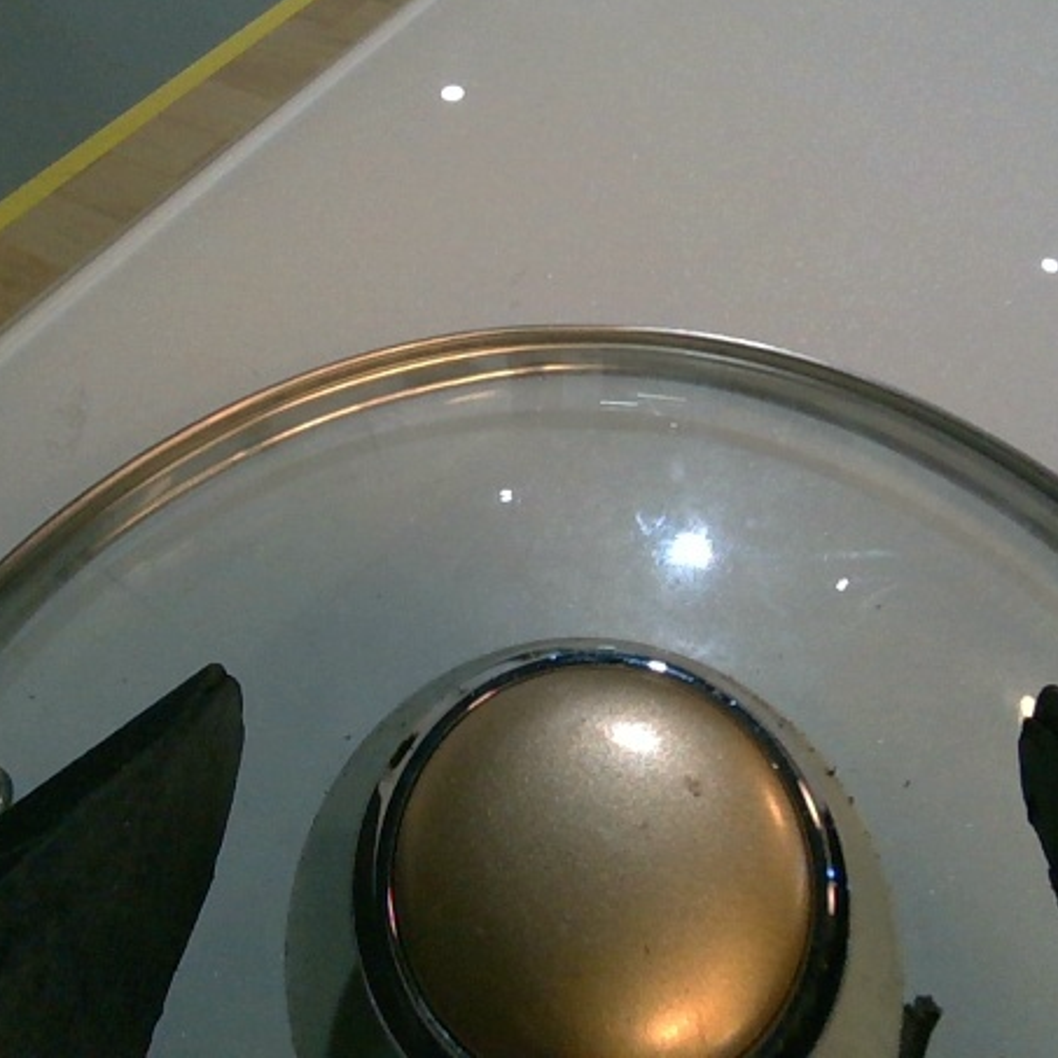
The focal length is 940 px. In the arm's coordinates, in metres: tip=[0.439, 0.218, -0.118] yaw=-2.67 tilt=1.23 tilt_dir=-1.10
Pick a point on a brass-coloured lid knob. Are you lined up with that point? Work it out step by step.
Brass-coloured lid knob: pixel (603, 874)
Spot straight below the gripper: (624, 706)
Error right in the image ≈ -0.004 m
Error up in the image ≈ -0.023 m
Image right, in the arm's axes = (cos(yaw), sin(yaw)) = (cos(-2.67), sin(-2.67)) = (-0.891, -0.454)
Image up, in the arm's axes = (-sin(yaw), cos(yaw)) = (0.454, -0.891)
Move = error right * image right + error up * image up = -0.004 * (-0.891, -0.454) + (-0.023) * (0.454, -0.891) = (-0.007, 0.022) m
Target = tip + move = (0.439, 0.218) + (-0.007, 0.022) = (0.432, 0.240) m
Length of the move = sqrt((-0.007)^2 + 0.022^2) = 0.023 m
Lined up (within 0.02 m)? 0.023 >= 0.02, so no
